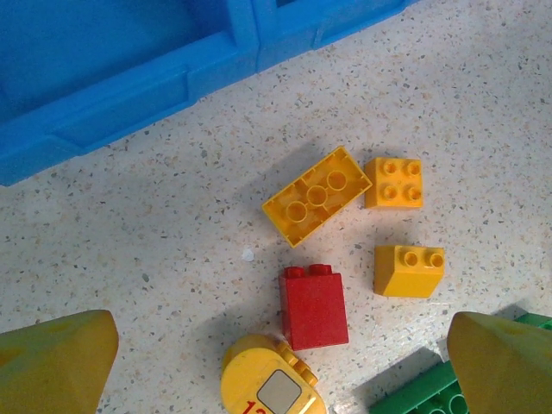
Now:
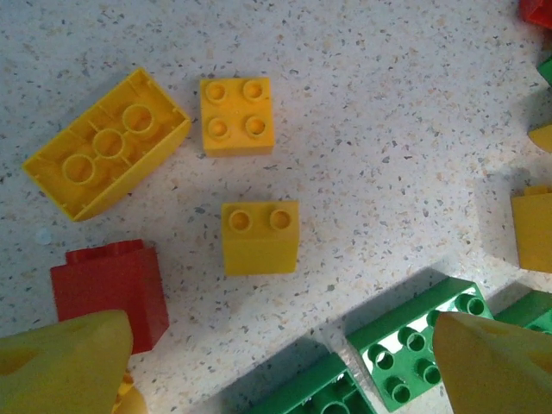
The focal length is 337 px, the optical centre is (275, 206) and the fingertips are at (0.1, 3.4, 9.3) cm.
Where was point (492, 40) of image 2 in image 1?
out of view
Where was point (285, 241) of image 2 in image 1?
[436, 275]
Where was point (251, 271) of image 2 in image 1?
[402, 294]
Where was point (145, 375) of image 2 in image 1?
[313, 365]
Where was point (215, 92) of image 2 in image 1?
[389, 167]
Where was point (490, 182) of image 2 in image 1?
out of view
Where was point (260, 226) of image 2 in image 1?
[421, 263]
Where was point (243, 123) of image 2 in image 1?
[405, 191]
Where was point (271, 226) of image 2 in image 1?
[430, 264]
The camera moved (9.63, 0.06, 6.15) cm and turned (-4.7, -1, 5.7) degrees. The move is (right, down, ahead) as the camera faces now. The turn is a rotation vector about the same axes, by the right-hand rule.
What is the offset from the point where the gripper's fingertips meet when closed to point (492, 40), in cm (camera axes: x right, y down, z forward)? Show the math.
Match in image 1: out of view, so can't triangulate
Depth by eye ~ 18.3 cm
Right of the camera = (x - centre x) * depth / focal length = (492 - 275) * 18.3 / 337 = 11.8 cm
Down from the camera = (y - centre y) * depth / focal length = (40 - 206) * 18.3 / 337 = -9.0 cm
From the fingertips = (right, down, depth) - fingertips = (11.8, -9.0, 18.3) - (0.1, 3.4, 9.3) = (11.7, -12.4, 9.0) cm
Between the fingers? no
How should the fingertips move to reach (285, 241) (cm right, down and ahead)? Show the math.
Match in image 1: (436, 275)
Lens distortion: small
With the camera's turn undone = (436, 275) rotated by (4.7, 1, -5.7) degrees = (446, 231)
Shift in x = 446 - 285 = 161 px
Pixels from centre = 446 - 275 = 171 px
Depth = (focal length * move right - pixels from centre * move ahead) / shift = (337 * 9.63 - 171 * 6.15) / 161 = (3245.31 - 1051.65) / 161 = 2193.66 / 161 = 13.6 cm
Right of the camera = (x - centre x) * depth / focal length = (285 - 275) * 13.6 / 337 = 0.4 cm
Down from the camera = (y - centre y) * depth / focal length = (241 - 206) * 13.6 / 337 = 1.4 cm
From the fingertips = (right, down, depth) - fingertips = (0.4, 1.4, 13.6) - (0.1, 3.4, 9.3) = (0.3, -2.0, 4.3) cm
Between the fingers? no
